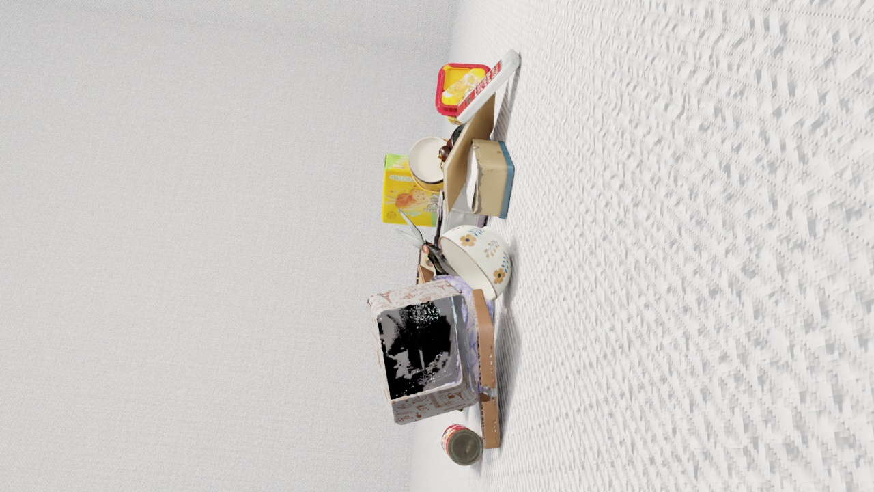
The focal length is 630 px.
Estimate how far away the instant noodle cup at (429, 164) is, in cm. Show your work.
Edge pixels: (428, 137), (425, 190)
Physical size ≈ 10.9 cm
Apparent size = sqrt((428 - 425)^2 + (190 - 137)^2) = 53 px
Depth = focal length * physical size / apparent size = 630 * 10.9 / 53 = 129.6 cm
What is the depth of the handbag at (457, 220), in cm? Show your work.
Edge pixels: (466, 186), (453, 274)
Physical size ≈ 17.8 cm
Apparent size = sqrt((466 - 453)^2 + (274 - 186)^2) = 89 px
Depth = focal length * physical size / apparent size = 630 * 17.8 / 89 = 126.0 cm
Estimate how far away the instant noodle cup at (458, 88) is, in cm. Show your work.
Edge pixels: (483, 64), (450, 122)
Physical size ≈ 14.1 cm
Apparent size = sqrt((483 - 450)^2 + (122 - 64)^2) = 67 px
Depth = focal length * physical size / apparent size = 630 * 14.1 / 67 = 132.6 cm
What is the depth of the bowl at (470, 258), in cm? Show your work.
Edge pixels: (444, 232), (505, 288)
Physical size ≈ 11.3 cm
Apparent size = sqrt((505 - 444)^2 + (288 - 232)^2) = 83 px
Depth = focal length * physical size / apparent size = 630 * 11.3 / 83 = 85.8 cm
